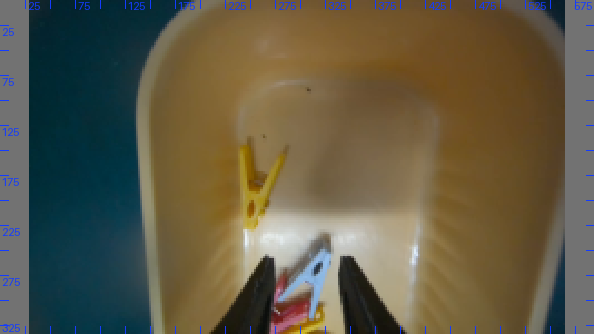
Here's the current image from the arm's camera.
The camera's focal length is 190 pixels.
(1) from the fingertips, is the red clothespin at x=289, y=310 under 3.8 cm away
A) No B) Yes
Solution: A
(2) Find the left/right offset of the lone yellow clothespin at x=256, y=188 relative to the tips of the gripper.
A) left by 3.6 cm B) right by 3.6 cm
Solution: A
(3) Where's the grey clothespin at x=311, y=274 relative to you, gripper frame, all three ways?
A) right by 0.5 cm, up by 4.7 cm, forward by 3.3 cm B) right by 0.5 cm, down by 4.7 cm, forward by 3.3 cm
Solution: B
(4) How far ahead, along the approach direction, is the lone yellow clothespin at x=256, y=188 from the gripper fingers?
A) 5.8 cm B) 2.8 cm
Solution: A
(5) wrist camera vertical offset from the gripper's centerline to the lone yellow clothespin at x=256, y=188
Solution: Up by 1.0 cm.
